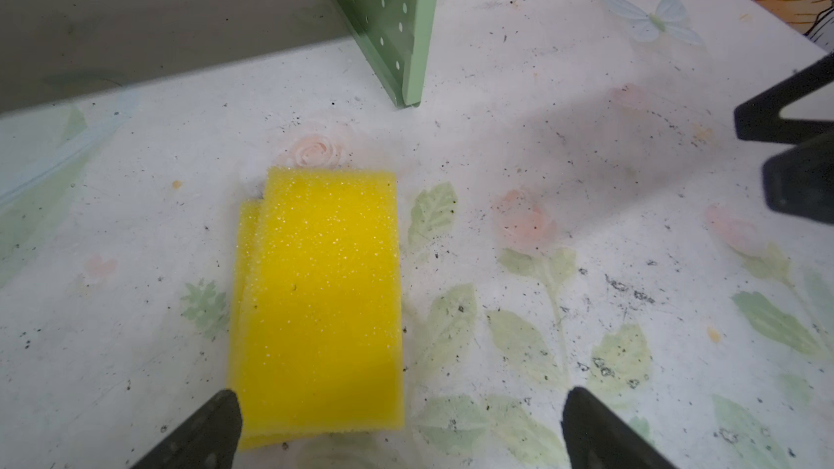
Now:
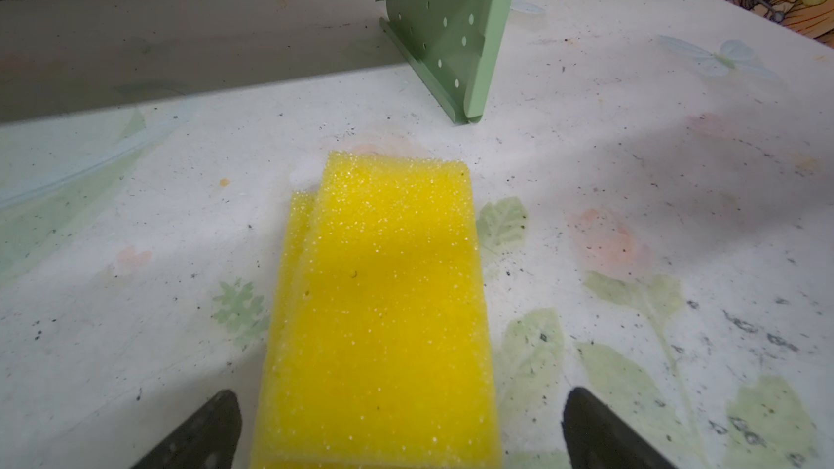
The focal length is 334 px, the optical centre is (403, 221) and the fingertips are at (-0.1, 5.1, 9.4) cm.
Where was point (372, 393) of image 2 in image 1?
[309, 383]
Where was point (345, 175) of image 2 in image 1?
[284, 192]
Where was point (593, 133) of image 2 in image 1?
[525, 110]
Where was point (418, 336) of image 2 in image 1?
[345, 336]
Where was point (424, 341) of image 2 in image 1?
[349, 339]
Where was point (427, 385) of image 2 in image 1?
[352, 372]
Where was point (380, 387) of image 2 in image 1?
[316, 378]
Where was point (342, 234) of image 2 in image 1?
[283, 251]
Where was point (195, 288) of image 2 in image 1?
[163, 290]
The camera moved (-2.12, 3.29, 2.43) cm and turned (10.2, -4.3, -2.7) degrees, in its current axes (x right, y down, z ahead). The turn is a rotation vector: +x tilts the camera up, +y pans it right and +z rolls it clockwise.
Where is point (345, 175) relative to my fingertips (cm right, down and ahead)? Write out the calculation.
Match in image 1: (284, 192)
Lens distortion: small
Corrected for the turn = (284, 192) rotated by (-10.2, 4.3, 2.7) degrees = (312, 247)
Shift in y = 247 - 175 = 72 px
Pixels from centre = 247 - 221 = 26 px
Depth = (focal length · move down - pixels from centre · move ahead) / shift = (334 · 3.29 - 26 · 2.43) / 72 = (1098.86 - 63.18) / 72 = 1035.68 / 72 = 14.4 cm
Right of the camera ≈ -2.5 cm
Down from the camera ≈ -1.8 cm
From the fingertips = (right, down, depth) - fingertips = (-2.5, -1.8, 14.4) - (-0.1, 5.1, 9.4) = (-2.4, -6.9, 5.0) cm
If I closed now, would that point be between the fingertips? no
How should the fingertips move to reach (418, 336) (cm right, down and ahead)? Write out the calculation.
Match in image 1: (345, 336)
Lens distortion: small
Corrected for the turn = (345, 336) rotated by (-10.2, 4.3, 2.7) degrees = (360, 403)
Shift in y = 403 - 336 = 67 px
Pixels from centre = 403 - 221 = 182 px
Depth = (focal length · move down - pixels from centre · move ahead) / shift = (334 · 3.29 - 182 · 2.43) / 67 = (1098.86 - 442.26) / 67 = 656.6 / 67 = 9.8 cm
Right of the camera ≈ 0.4 cm
Down from the camera ≈ 3.2 cm
From the fingertips = (right, down, depth) - fingertips = (0.4, 3.2, 9.8) - (-0.1, 5.1, 9.4) = (0.5, -1.9, 0.4) cm
If I closed now, would that point be between the fingertips? maybe
